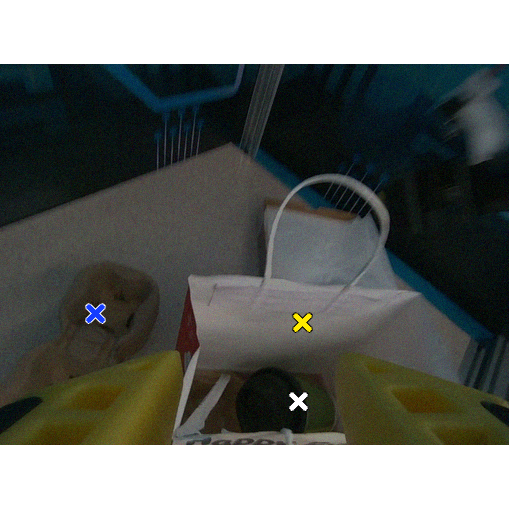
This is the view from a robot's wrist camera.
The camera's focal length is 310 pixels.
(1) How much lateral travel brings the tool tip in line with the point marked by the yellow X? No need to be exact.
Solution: I'd say 0.04 meters right.
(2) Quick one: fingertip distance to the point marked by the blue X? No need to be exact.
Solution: roughly 0.37 meters
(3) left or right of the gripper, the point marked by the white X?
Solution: Right, as far as I can tell.
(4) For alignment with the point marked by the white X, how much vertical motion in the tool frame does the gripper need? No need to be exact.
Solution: Should be 0.21 meters down.
